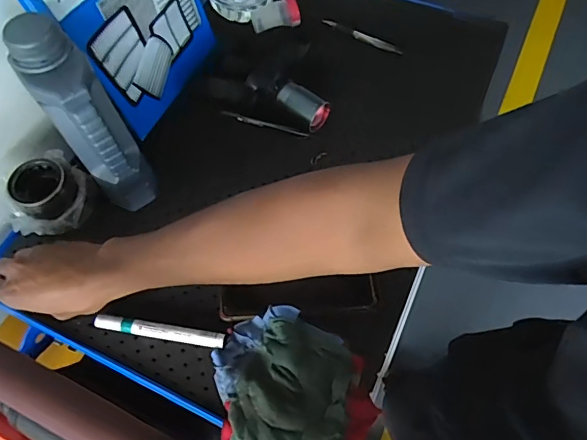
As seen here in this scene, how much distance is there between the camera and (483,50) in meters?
0.692

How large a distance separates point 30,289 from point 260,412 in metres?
0.252

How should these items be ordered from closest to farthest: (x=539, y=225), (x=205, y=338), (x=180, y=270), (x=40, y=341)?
(x=539, y=225)
(x=180, y=270)
(x=205, y=338)
(x=40, y=341)

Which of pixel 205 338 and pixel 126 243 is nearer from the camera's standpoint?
pixel 126 243

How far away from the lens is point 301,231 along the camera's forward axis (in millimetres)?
347

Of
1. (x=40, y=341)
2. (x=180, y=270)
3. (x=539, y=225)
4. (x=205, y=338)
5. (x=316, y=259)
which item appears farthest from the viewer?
(x=40, y=341)

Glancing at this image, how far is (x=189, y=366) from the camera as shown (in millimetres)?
488

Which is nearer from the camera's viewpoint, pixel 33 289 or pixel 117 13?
pixel 33 289

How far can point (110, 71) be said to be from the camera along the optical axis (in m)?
0.540

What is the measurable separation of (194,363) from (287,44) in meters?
0.462

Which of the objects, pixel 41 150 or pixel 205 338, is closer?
pixel 205 338

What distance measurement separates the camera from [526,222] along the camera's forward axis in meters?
0.234

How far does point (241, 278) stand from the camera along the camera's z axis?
398 millimetres

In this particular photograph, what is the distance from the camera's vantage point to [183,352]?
0.494 meters

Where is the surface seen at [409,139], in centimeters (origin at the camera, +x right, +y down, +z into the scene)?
(16.8, -11.6, 66.4)

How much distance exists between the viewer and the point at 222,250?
378 millimetres

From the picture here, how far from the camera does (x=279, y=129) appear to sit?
0.626 meters

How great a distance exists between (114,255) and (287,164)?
0.265 m

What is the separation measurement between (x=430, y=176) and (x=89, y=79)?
0.347 m

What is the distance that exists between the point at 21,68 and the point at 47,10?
7.4cm

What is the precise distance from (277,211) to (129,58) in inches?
13.46

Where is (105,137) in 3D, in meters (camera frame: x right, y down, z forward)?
(-0.189, -0.083, 0.462)

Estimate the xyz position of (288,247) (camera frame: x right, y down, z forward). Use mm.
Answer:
(-4, 21, 358)
